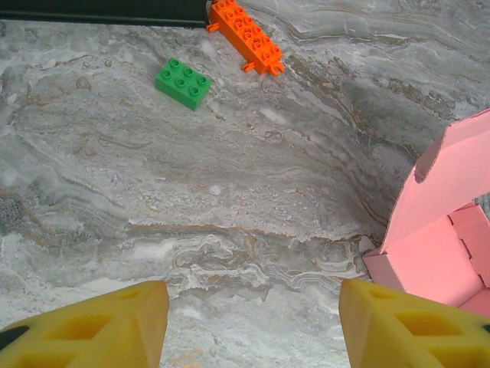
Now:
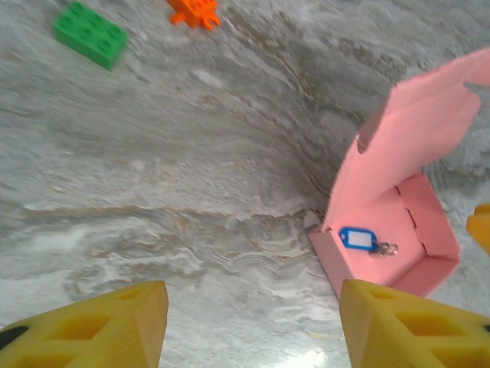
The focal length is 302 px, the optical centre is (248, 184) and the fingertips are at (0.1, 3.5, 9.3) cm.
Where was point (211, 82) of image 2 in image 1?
[276, 120]
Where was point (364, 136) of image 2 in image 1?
[421, 167]
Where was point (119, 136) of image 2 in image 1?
[201, 165]
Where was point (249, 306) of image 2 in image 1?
[309, 321]
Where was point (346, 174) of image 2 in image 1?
[403, 201]
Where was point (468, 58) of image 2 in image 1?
out of view
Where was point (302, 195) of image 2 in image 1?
[357, 221]
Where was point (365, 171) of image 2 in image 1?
[421, 199]
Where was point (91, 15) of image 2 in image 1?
[185, 68]
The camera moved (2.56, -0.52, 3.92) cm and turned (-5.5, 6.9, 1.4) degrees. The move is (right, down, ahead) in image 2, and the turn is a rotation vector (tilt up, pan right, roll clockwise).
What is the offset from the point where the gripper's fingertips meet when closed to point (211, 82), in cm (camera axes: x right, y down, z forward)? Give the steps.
Same point in image 1: (276, 120)
Lens distortion: small
Without the rotation = (276, 120) rotated by (5.5, -6.9, -1.4) degrees = (238, 89)
Parallax in x = 238 − 211 = 27 px
Pixels from centre = 238 − 248 = -10 px
Depth = (focal length × move right − pixels from centre × move ahead) ÷ parallax = (302 × 2.56 − (-10) × 3.92) ÷ 27 = (773.12 − (-39.2)) ÷ 27 = 812.32 ÷ 27 = 30.1 cm
Right of the camera = (x − centre x) × depth ÷ focal length = (211 − 248) × 30.1 ÷ 302 = -3.7 cm
Down from the camera = (y − centre y) × depth ÷ focal length = (82 − 184) × 30.1 ÷ 302 = -10.2 cm
Offset = (right, down, depth) − fingertips = (-3.7, -10.2, 30.1) − (0.1, 3.5, 9.3) = (-3.8, -13.7, 20.8) cm
Between the fingers? no
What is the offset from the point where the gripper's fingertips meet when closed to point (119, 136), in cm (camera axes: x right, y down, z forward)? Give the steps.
Same point in image 1: (201, 165)
Lens distortion: small
Without the rotation = (201, 165) rotated by (5.5, -6.9, -1.4) degrees = (161, 136)
Parallax in x = 161 − 119 = 42 px
Pixels from centre = 161 − 248 = -87 px
Depth = (focal length × move right − pixels from centre × move ahead) ÷ parallax = (302 × 2.56 − (-87) × 3.92) ÷ 42 = (773.12 − (-341.04)) ÷ 42 = 1114.16 ÷ 42 = 26.5 cm
Right of the camera = (x − centre x) × depth ÷ focal length = (119 − 248) × 26.5 ÷ 302 = -11.3 cm
Down from the camera = (y − centre y) × depth ÷ focal length = (136 − 184) × 26.5 ÷ 302 = -4.2 cm
Offset = (right, down, depth) − fingertips = (-11.3, -4.2, 26.5) − (0.1, 3.5, 9.3) = (-11.4, -7.7, 17.2) cm
Between the fingers? no
